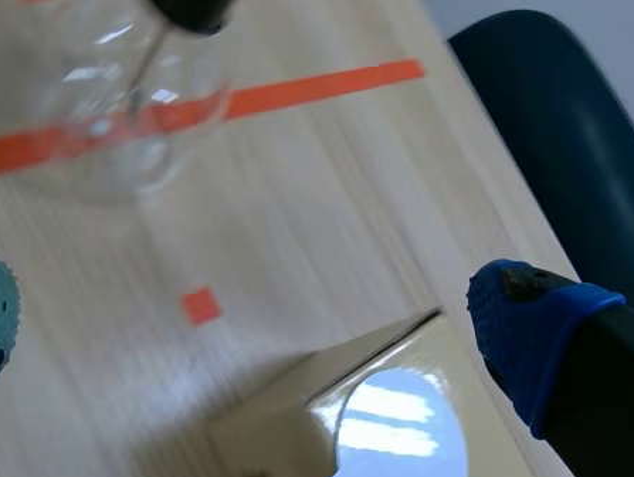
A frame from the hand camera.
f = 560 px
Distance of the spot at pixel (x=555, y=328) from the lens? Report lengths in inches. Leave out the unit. 3.5
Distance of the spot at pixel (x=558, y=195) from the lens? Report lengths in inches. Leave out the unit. 22.8
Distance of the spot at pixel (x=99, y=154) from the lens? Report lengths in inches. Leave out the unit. 12.4
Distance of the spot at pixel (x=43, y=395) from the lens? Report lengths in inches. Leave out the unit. 9.9
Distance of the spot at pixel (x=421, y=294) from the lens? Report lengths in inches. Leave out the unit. 16.2
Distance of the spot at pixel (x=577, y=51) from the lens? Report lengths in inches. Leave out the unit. 22.8
